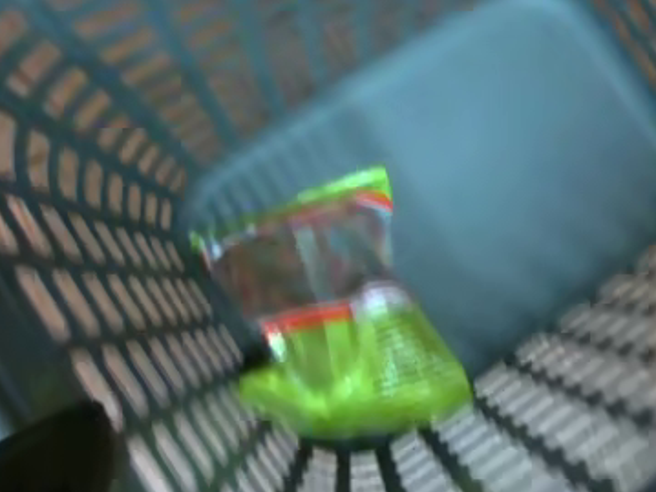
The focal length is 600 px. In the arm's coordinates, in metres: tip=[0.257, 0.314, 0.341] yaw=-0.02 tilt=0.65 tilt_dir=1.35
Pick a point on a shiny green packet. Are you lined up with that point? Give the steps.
Shiny green packet: pixel (333, 335)
Going straight down, the gripper lands at: (347, 361)
Gap right in the image ≈ -0.008 m
Gap up in the image ≈ 0.014 m
Image right, in the arm's axes = (cos(yaw), sin(yaw)) = (cos(-0.02), sin(-0.02)) = (1.000, -0.020)
Image up, in the arm's axes = (-sin(yaw), cos(yaw)) = (0.020, 1.000)
Move = gap right × image right + gap up × image up = -0.008 × (1.000, -0.020) + 0.014 × (0.020, 1.000) = (-0.008, 0.014) m
Goal = tip + move = (0.257, 0.314) + (-0.008, 0.014) = (0.249, 0.328) m
Distance to move = √((-0.008)² + 0.014²) = 0.016 m
Lined up (within 0.02 m)? 0.016 < 0.02, so yes
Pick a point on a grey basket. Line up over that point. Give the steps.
Grey basket: pixel (618, 388)
Going straight down, the gripper lands at: (347, 361)
Gap right in the image ≈ 0.120 m
Gap up in the image ≈ -0.009 m
Image right, in the arm's axes = (cos(yaw), sin(yaw)) = (cos(-0.02), sin(-0.02)) = (1.000, -0.020)
Image up, in the arm's axes = (-sin(yaw), cos(yaw)) = (0.020, 1.000)
Move = gap right × image right + gap up × image up = 0.120 × (1.000, -0.020) + (-0.009) × (0.020, 1.000) = (0.120, -0.011) m
Goal = tip + move = (0.257, 0.314) + (0.120, -0.011) = (0.377, 0.303) m
Distance to move = √(0.120² + (-0.011)²) = 0.121 m
Lined up to begin with (within 0.02 m)? 0.121 ≥ 0.02, so no
